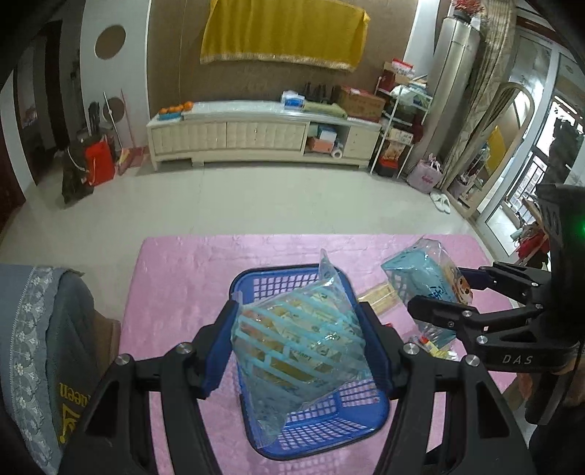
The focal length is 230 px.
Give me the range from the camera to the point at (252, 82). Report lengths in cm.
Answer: Roughly 130.9 centimetres
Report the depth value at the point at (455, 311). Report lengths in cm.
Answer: Roughly 13.0 centimetres
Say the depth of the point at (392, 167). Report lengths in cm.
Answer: Roughly 165.0 centimetres
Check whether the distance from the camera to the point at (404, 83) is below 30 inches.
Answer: No
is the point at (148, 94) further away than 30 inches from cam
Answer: Yes
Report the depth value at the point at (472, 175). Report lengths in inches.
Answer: Roughly 75.9 inches
